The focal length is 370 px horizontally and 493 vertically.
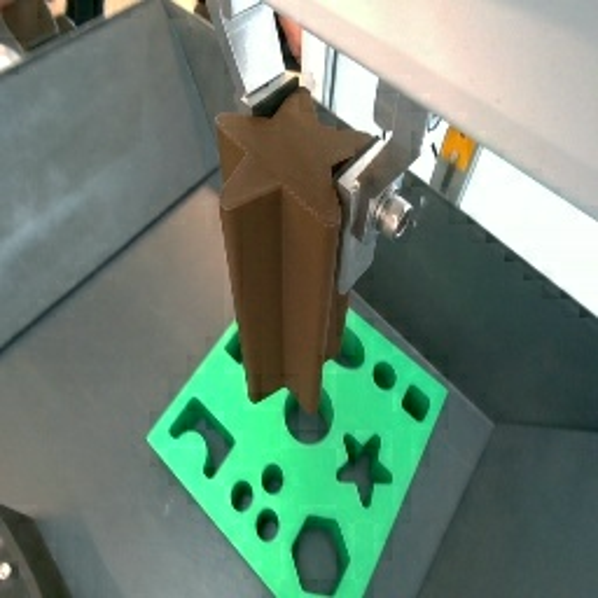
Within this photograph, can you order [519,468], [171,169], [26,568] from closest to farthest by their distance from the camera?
[26,568] → [519,468] → [171,169]

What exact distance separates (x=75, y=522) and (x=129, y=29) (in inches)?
19.54

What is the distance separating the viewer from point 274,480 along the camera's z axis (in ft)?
1.262

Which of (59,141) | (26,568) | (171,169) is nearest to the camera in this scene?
(26,568)

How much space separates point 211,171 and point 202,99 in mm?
86

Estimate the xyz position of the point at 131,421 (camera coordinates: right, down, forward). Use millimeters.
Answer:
(-188, 108, 425)

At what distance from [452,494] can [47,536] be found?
431 millimetres

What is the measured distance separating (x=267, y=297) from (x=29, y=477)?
40.9 cm

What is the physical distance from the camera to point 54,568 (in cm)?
35.3

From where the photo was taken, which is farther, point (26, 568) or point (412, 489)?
point (412, 489)

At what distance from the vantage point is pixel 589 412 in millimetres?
354

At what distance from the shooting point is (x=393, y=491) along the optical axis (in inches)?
13.93

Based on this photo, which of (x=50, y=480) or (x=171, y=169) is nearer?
(x=50, y=480)

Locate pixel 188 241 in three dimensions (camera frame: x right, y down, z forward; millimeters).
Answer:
(-155, -63, 541)

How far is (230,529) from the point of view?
0.334 meters

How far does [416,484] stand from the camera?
406mm

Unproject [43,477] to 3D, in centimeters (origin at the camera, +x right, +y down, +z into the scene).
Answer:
(-27.3, 14.7, 39.5)

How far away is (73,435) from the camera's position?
16.36 inches

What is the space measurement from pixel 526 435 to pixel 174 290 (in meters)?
0.453

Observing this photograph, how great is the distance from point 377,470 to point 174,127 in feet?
1.547

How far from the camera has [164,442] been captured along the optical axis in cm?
36.7

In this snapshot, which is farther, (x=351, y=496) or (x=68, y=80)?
(x=68, y=80)

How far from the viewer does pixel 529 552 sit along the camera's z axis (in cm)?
32.4
